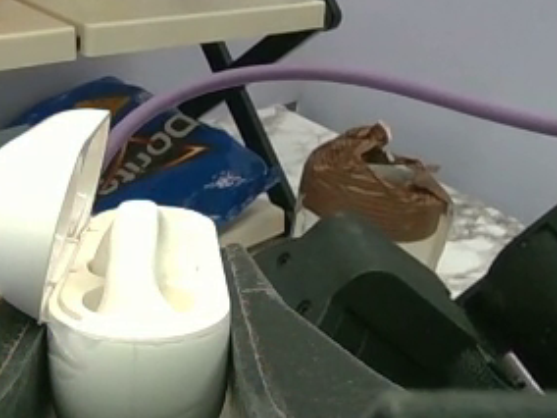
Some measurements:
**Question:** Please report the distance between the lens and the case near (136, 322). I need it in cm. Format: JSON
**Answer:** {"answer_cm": 9.1}

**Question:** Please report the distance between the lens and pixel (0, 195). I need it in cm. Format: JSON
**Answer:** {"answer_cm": 9.3}

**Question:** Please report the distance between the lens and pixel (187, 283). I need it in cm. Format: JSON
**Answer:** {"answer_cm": 10.5}

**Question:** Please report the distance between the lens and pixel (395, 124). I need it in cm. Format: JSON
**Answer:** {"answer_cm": 101.0}

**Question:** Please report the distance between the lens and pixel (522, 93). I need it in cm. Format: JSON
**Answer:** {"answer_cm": 87.8}

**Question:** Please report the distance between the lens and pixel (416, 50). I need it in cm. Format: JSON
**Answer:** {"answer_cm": 95.8}

